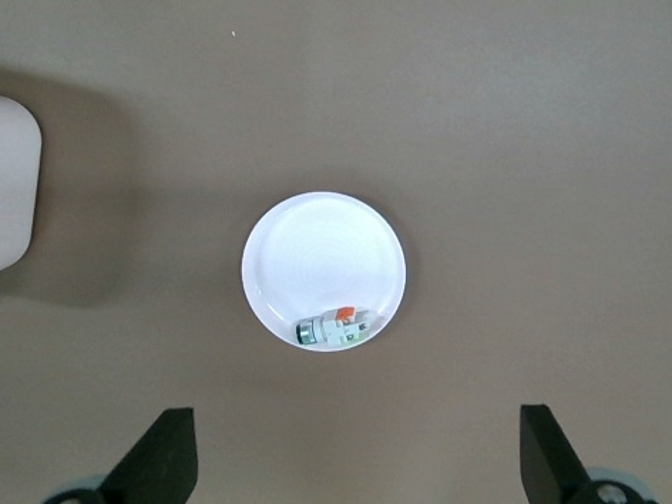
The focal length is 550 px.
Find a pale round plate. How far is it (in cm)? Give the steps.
Location: (321, 255)
Opposite edges: (242, 271), (405, 271)
Apparent span = 405 - 242 = 163 px
Actual span ≈ 18.4 cm
Distance = focal length * actual span / apparent span = 550 * 18.4 / 163 = 62.1 cm
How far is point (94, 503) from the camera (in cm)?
10.6
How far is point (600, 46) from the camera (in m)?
0.590
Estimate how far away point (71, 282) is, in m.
0.644
